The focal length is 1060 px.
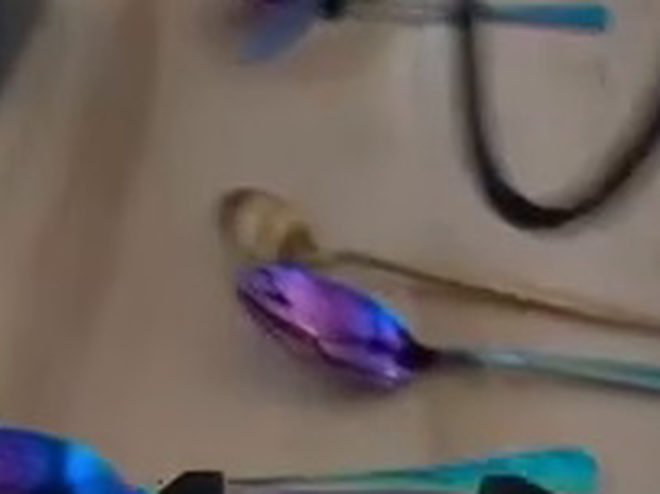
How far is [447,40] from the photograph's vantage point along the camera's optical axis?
1.693 ft

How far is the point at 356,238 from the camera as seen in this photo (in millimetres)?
403

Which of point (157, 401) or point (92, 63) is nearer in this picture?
point (157, 401)

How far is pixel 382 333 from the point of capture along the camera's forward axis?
1.118ft

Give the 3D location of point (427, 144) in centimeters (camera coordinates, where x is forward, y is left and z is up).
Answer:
(45.2, -4.0, 4.2)

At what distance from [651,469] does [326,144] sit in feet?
0.626

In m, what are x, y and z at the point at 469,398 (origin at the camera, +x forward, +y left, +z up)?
(0.348, -0.046, -0.050)

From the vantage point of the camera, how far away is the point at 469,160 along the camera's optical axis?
0.446 metres

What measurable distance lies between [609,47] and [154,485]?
1.071 feet

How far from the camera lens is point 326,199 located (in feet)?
1.374

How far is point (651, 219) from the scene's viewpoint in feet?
1.396

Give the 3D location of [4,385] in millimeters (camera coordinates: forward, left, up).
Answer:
(336, 106, -45)

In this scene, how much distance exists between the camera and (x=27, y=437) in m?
0.292

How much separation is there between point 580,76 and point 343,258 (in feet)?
0.570

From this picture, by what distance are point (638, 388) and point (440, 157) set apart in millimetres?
136

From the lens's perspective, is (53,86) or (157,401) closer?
(157,401)

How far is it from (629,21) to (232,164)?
0.230m

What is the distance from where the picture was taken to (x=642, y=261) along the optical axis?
1.333 ft

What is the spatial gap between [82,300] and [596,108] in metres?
0.248

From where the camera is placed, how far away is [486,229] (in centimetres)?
41.4
